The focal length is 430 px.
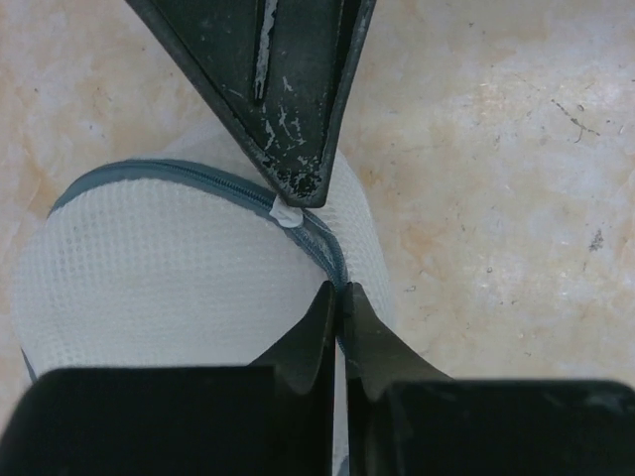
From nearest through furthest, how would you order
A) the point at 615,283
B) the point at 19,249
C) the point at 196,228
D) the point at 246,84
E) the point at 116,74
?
1. the point at 246,84
2. the point at 196,228
3. the point at 615,283
4. the point at 116,74
5. the point at 19,249

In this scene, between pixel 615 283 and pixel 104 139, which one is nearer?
pixel 615 283

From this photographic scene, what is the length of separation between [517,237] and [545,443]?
23.2cm

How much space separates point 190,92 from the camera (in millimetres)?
290

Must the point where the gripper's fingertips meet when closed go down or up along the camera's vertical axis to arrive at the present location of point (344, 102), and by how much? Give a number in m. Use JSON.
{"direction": "up", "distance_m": 0.056}

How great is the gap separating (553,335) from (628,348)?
39mm

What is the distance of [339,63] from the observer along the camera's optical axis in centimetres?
11.1

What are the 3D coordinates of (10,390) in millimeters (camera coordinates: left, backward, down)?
(229, -331, 114)

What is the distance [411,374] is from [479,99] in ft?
0.698

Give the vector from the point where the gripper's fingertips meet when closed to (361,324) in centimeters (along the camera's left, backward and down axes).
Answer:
(-0.2, 4.5, 0.2)

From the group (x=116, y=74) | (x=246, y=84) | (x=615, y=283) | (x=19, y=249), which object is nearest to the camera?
(x=246, y=84)

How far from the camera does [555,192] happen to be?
233mm

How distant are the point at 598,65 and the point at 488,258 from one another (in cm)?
12.2

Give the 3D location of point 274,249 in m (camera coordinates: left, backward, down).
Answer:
(0.017, -0.173, 0.005)

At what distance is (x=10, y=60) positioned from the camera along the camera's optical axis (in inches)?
12.89

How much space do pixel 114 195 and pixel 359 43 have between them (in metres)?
0.121

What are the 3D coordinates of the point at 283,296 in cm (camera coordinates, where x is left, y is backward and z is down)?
(1.4, -18.0, 2.4)

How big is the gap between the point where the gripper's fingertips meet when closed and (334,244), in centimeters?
2.1

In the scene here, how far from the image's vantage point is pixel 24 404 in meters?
0.035

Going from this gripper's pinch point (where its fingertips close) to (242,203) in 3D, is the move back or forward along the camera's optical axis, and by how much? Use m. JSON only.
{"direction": "forward", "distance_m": 0.019}

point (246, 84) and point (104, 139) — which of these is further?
point (104, 139)

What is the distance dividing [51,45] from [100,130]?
3.00 inches

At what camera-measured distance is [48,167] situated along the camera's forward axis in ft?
1.050

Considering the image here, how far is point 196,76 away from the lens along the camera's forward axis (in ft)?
0.342

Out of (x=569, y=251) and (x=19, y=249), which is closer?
(x=569, y=251)

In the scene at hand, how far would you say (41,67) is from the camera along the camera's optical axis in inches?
12.63

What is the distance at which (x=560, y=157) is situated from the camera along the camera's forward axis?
0.762ft
